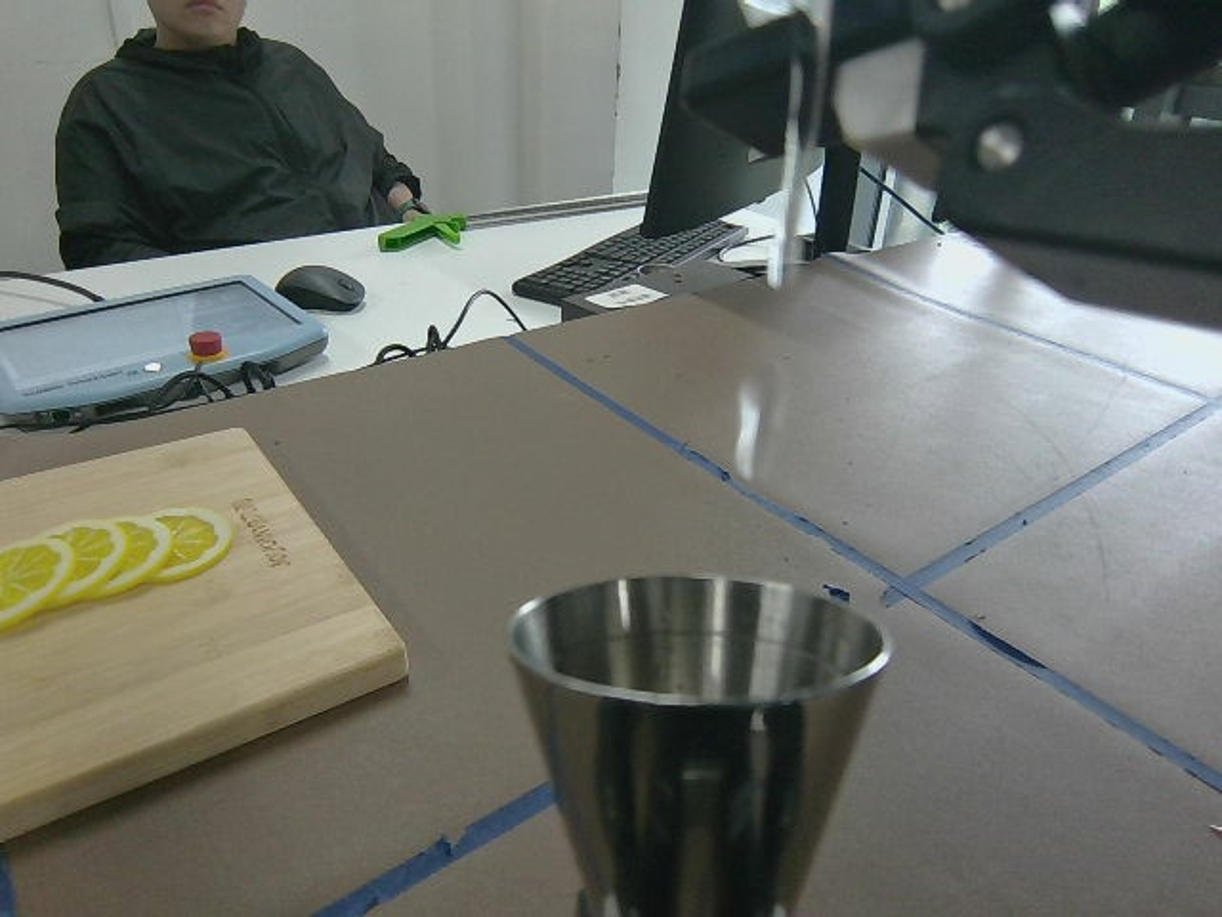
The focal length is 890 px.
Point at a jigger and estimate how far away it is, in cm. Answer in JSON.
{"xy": [697, 738], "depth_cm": 10.0}
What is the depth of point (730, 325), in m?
0.775
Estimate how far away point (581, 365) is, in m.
0.686
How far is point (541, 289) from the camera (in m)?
1.097
